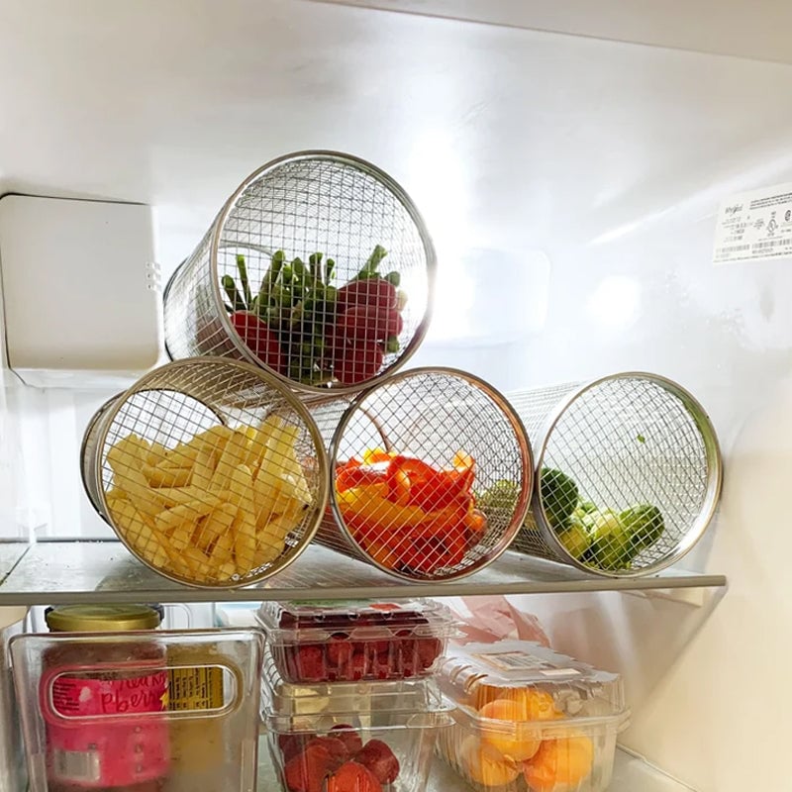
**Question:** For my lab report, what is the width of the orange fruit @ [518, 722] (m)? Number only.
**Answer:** 0.042

